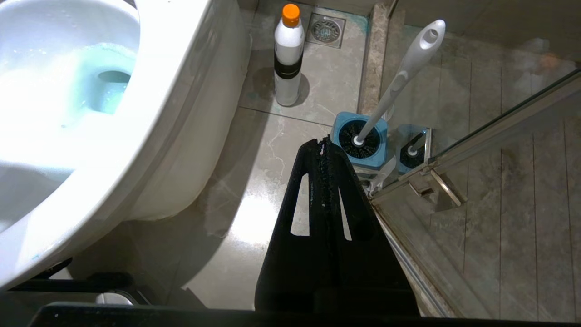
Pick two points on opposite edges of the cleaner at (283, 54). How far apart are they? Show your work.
True span ≈ 5.7 cm
Opposite edges: (273, 54), (302, 55)
Span in pixels = √((302 − 273)² + (55 − 54)²) = 29 px
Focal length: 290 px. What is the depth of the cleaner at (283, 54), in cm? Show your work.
Distance from the camera = focal length × true span / span in pixels = 290 × 5.7 / 29 = 57.0 cm
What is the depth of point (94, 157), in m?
0.283
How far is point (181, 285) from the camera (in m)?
0.627
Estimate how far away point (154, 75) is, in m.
0.309
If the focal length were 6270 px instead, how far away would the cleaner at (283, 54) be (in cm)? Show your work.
Distance from the camera = focal length × true span / span in pixels = 6270 × 5.7 / 29 = 1232.4 cm
